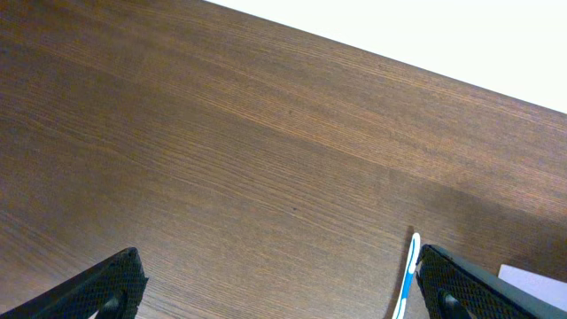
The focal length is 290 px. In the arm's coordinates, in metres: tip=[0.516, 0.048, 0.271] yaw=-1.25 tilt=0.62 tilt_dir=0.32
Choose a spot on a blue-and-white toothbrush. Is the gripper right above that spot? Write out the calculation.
Blue-and-white toothbrush: pixel (416, 245)
Spot straight below the gripper: (282, 221)
Error right in the picture ≈ 0.171 m
Error up in the picture ≈ -0.028 m
Picture right, in the arm's axes = (cos(yaw), sin(yaw)) = (cos(-1.25), sin(-1.25)) = (0.315, -0.949)
Picture up, in the arm's axes = (-sin(yaw), cos(yaw)) = (0.949, 0.315)
Move = error right × picture right + error up × picture up = 0.171 × (0.315, -0.949) + (-0.028) × (0.949, 0.315) = (0.027, -0.171) m
Target = tip + move = (0.516, 0.048) + (0.027, -0.171) = (0.543, -0.123) m
Length of the move = √(0.027² + (-0.171)²) = 0.173 m
Lined up (within 0.02 m)? 0.173 ≥ 0.02, so no
